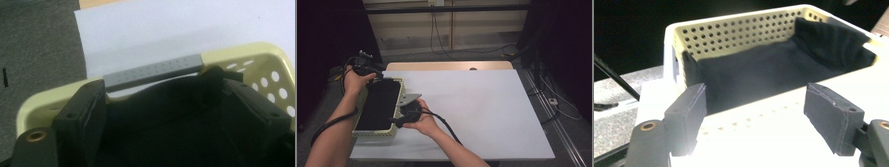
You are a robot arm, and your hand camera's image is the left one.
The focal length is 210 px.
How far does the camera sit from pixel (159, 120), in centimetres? Depth: 21.8 cm.
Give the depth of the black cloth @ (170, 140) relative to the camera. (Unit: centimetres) Maybe 22.1 cm.
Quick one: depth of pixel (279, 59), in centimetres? About 16.5 cm.
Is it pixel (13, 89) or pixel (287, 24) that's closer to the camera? Pixel (287, 24) is in front.
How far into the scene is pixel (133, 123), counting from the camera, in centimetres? Roughly 21.5 cm.
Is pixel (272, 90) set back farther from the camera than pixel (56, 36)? no
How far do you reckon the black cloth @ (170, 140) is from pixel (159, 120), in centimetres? My estimate is 2.5 cm.
